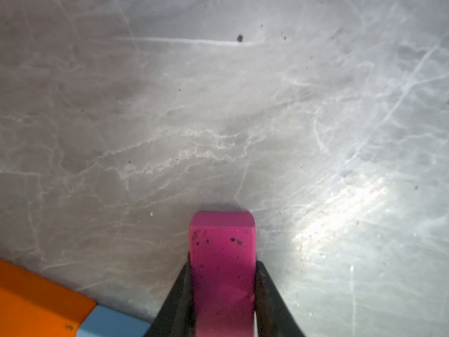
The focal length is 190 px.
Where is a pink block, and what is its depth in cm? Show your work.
Position in the image: (222, 233)
Edges: (191, 274), (254, 274)
Apparent span = 254 - 191 = 63 px
True span: about 2.8 cm
Depth = focal length * true span / apparent span = 190 * 2.8 / 63 = 8.4 cm
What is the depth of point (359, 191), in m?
0.086
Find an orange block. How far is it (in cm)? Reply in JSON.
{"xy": [16, 304], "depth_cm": 9.9}
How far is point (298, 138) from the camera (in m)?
0.086
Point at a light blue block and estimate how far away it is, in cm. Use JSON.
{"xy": [106, 323], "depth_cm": 10.0}
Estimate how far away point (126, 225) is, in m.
0.101
